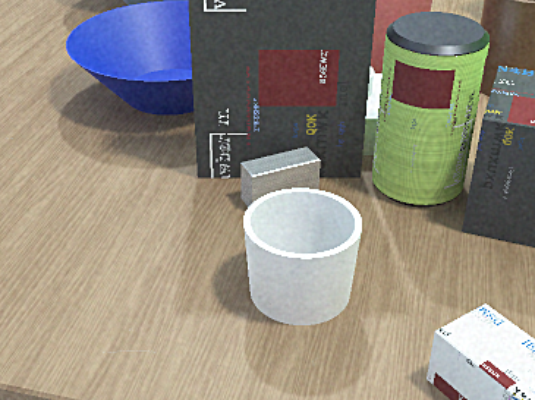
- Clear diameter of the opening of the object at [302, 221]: 6.1 centimeters
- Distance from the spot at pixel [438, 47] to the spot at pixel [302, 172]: 12.6 centimeters
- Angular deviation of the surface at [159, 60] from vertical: 40°
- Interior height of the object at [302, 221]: 5.0 centimeters
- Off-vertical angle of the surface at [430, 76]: 0°
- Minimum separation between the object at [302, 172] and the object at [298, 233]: 5.4 centimeters
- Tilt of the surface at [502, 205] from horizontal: 90°
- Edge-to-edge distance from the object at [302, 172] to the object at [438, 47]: 4.2 centimeters
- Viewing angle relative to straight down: 55°
